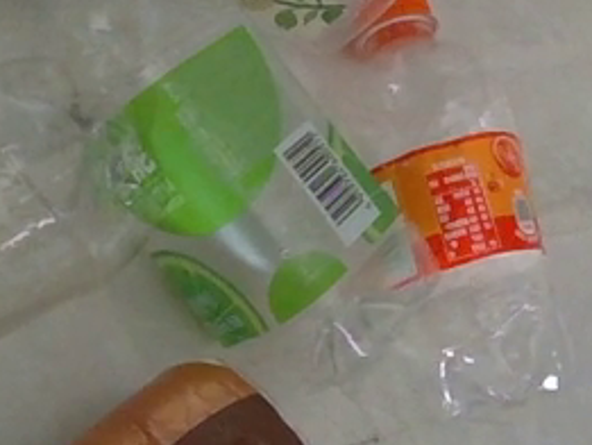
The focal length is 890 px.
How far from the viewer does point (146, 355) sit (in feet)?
0.893

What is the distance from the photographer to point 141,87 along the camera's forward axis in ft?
0.770

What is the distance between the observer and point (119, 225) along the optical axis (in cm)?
24.0

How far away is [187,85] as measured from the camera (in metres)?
0.237

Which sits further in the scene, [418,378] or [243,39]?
[418,378]

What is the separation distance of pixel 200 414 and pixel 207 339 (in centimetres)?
6.6

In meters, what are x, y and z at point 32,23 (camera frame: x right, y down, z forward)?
(-0.081, -0.062, 0.281)

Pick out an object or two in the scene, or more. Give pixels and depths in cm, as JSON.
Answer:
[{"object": "orange-labelled bottle", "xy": [454, 212], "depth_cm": 28.3}, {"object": "green-labelled bottle", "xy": [239, 189], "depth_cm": 23.9}]

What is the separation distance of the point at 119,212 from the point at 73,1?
0.060 m

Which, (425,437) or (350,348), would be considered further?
(425,437)

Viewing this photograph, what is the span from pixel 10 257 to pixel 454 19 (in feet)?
0.751

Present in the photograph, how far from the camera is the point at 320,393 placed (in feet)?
0.975

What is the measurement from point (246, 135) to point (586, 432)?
0.200 m

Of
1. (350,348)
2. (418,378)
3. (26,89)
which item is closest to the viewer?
(26,89)

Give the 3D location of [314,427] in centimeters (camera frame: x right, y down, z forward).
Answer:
(0.6, 6.5, 29.3)

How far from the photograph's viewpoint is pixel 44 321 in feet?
0.856

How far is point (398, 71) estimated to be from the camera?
311 millimetres

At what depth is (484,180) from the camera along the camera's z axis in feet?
0.933
